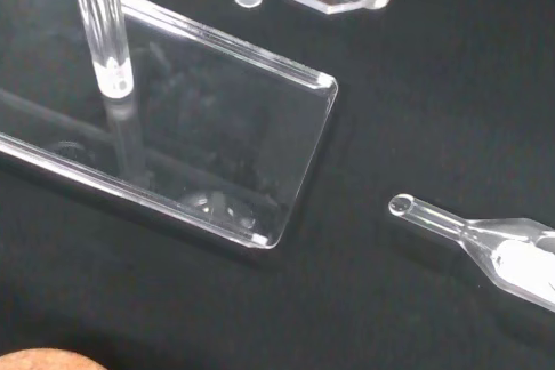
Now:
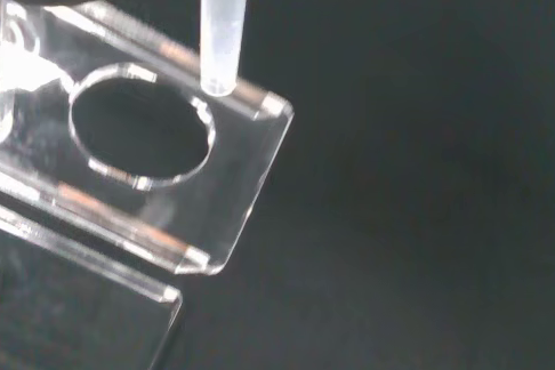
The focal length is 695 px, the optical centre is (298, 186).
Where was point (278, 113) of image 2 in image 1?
out of view
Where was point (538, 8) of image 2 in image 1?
out of view
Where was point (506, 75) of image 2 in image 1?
out of view
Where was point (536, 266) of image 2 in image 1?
out of view
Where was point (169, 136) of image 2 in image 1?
out of view
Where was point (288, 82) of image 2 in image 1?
out of view
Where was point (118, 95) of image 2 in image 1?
out of view
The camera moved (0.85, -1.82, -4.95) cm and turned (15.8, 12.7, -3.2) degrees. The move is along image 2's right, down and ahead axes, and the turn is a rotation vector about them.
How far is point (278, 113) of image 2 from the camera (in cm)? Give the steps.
In image 1: out of view, so can't triangulate
Depth: about 23.9 cm
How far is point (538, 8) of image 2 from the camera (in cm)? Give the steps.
In image 1: out of view, so can't triangulate
Depth: about 71.7 cm
